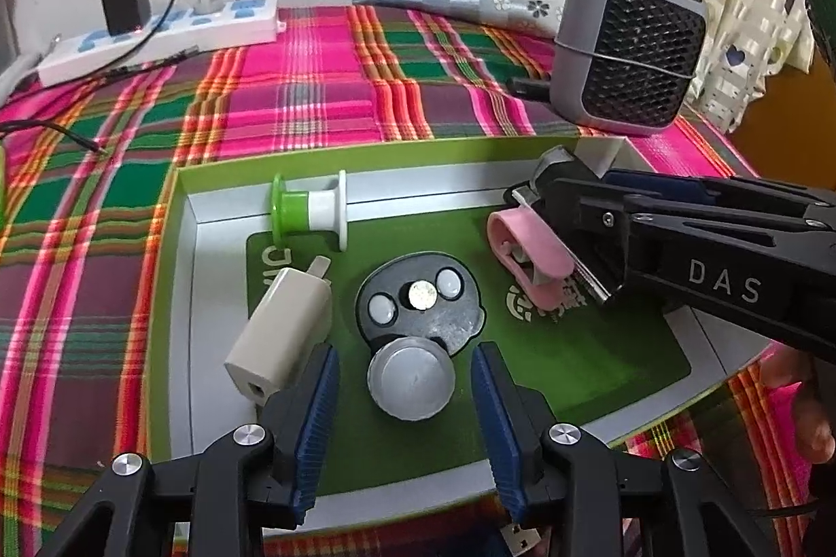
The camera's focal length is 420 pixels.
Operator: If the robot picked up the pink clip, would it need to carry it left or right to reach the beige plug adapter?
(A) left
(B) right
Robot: (A)
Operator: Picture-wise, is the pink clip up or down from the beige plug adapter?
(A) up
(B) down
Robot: (A)
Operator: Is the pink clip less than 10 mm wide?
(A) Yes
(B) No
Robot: (B)
